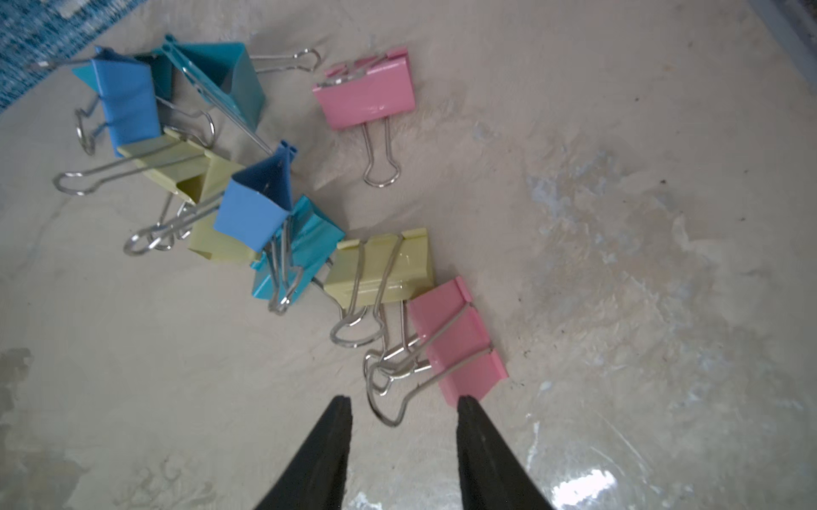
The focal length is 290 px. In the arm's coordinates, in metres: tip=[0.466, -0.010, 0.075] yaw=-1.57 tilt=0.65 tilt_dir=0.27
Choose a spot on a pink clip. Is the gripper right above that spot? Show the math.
Pink clip: pixel (455, 341)
Spot straight below the gripper: (427, 372)
Gap right in the picture ≈ 0.015 m
Gap up in the picture ≈ 0.017 m
Picture right, in the arm's axes = (cos(yaw), sin(yaw)) = (cos(-1.57), sin(-1.57)) = (0.001, -1.000)
Picture up, in the arm's axes = (-sin(yaw), cos(yaw)) = (1.000, 0.001)
Move = gap right * picture right + gap up * picture up = 0.015 * (0.001, -1.000) + 0.017 * (1.000, 0.001) = (0.017, -0.015) m
Target = tip + move = (0.466, -0.010) + (0.017, -0.015) = (0.483, -0.025) m
Length of the move = sqrt(0.017^2 + (-0.015)^2) = 0.023 m
Lined up (within 0.02 m)? 0.023 >= 0.02, so no
